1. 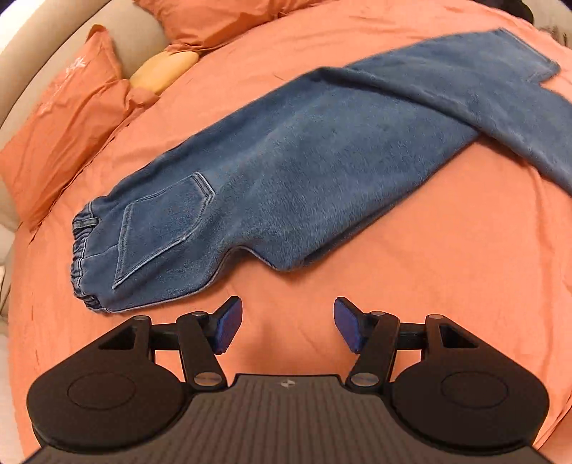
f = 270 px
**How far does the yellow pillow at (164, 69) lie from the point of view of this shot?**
569 millimeters.

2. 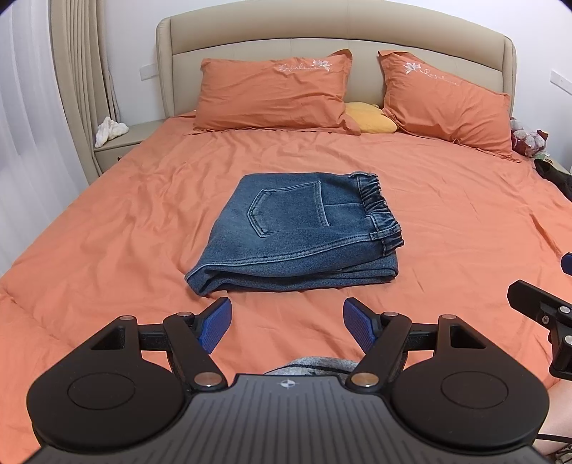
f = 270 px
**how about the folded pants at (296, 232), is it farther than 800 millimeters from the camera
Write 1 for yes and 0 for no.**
0

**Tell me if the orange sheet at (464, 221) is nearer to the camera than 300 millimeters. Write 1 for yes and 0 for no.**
0

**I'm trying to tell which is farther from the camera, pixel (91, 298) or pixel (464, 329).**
Pixel (91, 298).

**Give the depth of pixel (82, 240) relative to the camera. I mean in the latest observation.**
499 millimeters.

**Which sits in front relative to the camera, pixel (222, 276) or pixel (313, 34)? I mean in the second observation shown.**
Pixel (222, 276).

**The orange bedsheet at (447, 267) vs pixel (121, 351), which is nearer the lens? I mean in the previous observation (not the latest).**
Pixel (121, 351).

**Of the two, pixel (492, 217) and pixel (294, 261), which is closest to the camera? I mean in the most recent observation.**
Pixel (294, 261).

